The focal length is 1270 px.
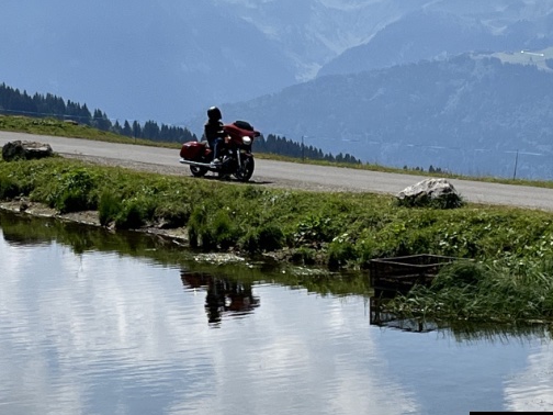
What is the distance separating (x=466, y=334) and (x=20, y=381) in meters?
8.92

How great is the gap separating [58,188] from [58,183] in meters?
0.38

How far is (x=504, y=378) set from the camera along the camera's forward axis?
20.9 meters

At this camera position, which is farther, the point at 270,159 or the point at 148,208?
the point at 270,159

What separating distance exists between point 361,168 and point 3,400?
33.4 meters

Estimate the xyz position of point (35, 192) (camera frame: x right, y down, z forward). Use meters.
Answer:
(-8.55, -0.52, 44.89)

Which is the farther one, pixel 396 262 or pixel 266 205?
pixel 266 205

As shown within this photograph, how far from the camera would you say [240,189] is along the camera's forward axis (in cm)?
3901

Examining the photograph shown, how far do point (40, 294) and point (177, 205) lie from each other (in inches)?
441

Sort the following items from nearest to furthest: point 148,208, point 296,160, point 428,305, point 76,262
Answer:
1. point 428,305
2. point 76,262
3. point 148,208
4. point 296,160

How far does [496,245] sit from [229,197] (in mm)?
10517

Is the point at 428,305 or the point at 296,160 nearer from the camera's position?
the point at 428,305

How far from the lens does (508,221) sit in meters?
31.6

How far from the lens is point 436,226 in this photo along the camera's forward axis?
31.7 meters

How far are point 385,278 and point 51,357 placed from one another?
29.5ft

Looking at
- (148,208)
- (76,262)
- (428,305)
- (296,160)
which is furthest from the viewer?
(296,160)

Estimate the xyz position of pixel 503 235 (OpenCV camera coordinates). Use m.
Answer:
(5.42, 0.67, 30.68)

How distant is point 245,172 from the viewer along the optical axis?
42.9 meters

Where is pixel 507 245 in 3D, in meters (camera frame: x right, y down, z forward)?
(5.44, 0.89, 30.25)

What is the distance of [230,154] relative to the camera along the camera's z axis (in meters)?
43.1

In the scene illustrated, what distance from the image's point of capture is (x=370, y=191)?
132ft

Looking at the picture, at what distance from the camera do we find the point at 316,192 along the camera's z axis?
126 feet

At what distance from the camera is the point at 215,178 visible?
4400cm
